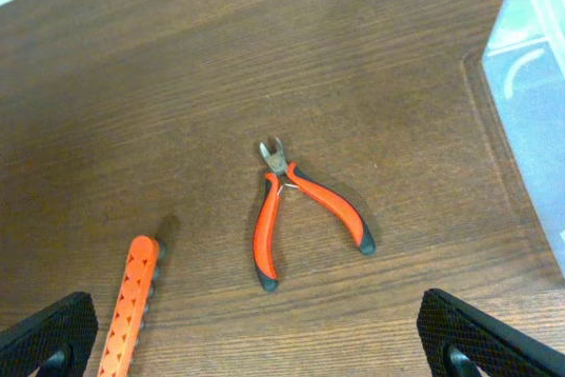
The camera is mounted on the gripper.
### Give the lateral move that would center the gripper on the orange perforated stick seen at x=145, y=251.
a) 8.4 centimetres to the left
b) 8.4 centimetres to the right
a

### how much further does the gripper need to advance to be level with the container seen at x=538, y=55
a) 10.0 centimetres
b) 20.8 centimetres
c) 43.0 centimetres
a

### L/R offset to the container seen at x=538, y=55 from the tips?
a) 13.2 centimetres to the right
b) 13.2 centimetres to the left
a

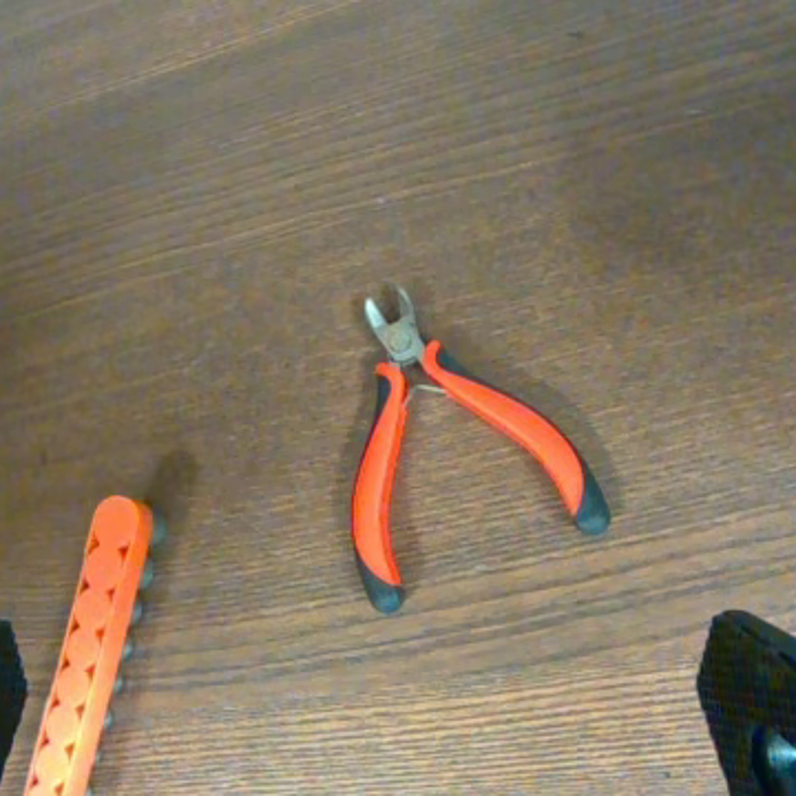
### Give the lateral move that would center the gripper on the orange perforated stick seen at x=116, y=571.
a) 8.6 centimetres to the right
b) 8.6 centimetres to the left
b

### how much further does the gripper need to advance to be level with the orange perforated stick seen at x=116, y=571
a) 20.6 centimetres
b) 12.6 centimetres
b

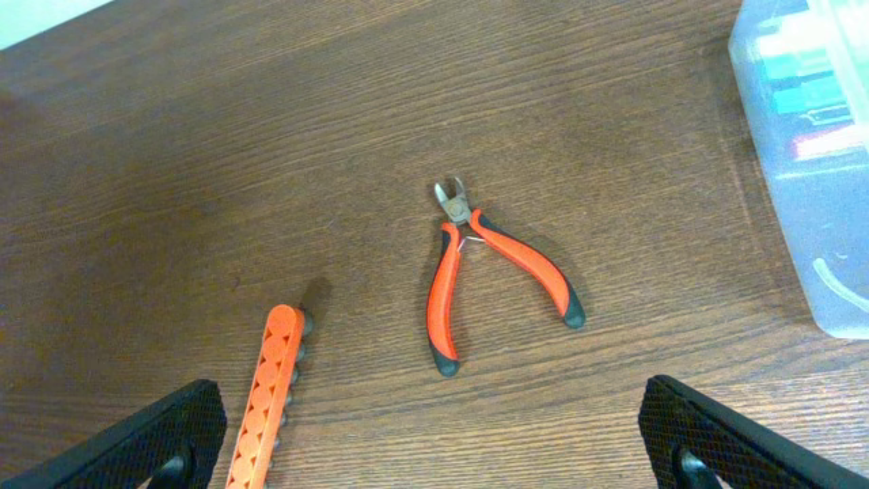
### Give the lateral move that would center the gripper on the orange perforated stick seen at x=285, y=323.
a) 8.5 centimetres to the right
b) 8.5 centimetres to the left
b

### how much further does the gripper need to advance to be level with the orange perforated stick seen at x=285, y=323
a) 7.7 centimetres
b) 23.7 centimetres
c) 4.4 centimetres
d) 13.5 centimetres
d

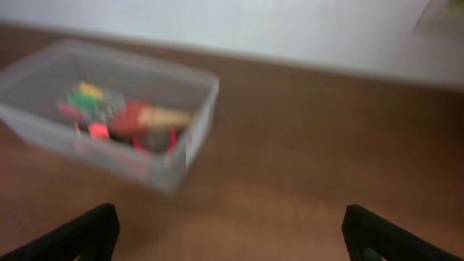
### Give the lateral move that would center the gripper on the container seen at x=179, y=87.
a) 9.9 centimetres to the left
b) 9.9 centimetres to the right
a

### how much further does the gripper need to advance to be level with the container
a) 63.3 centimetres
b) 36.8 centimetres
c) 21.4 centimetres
b

